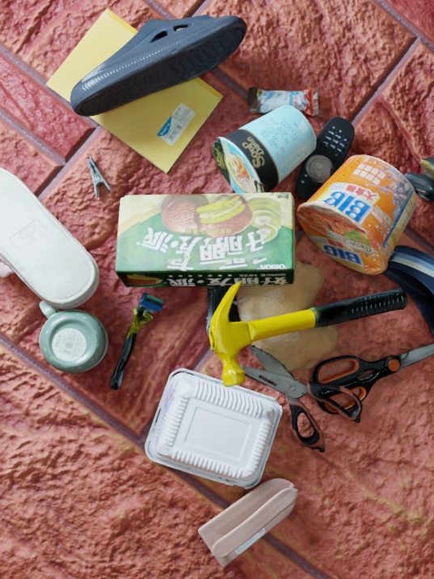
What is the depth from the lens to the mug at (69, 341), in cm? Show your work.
Edge pixels: (73, 309), (73, 373)
Actual size across the view ≈ 8.5 cm
Size in the image = 373 - 309 = 64 px
Focal length ≈ 740 px
Depth = focal length * actual size / size in the image = 740 * 8.5 / 64 = 98.3 cm
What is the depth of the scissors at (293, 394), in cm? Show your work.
Edge pixels: (244, 366), (359, 419)
Actual size across the view ≈ 17.8 cm
Size in the image = sqrt((359 - 244)^2 + (419 - 366)^2) = 127 px
Depth = focal length * actual size / size in the image = 740 * 17.8 / 127 = 103.7 cm
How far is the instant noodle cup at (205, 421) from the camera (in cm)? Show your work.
Edge pixels: (156, 410), (270, 448)
Actual size across the view ≈ 16.8 cm
Size in the image = sqrt((270 - 156)^2 + (448 - 410)^2) = 120 px
Depth = focal length * actual size / size in the image = 740 * 16.8 / 120 = 103.6 cm
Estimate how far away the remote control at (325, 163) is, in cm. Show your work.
Edge pixels: (345, 119), (303, 200)
Actual size across the view ≈ 13.6 cm
Size in the image = sqrt((345 - 303)^2 + (200 - 119)^2) = 91 px
Depth = focal length * actual size / size in the image = 740 * 13.6 / 91 = 110.6 cm
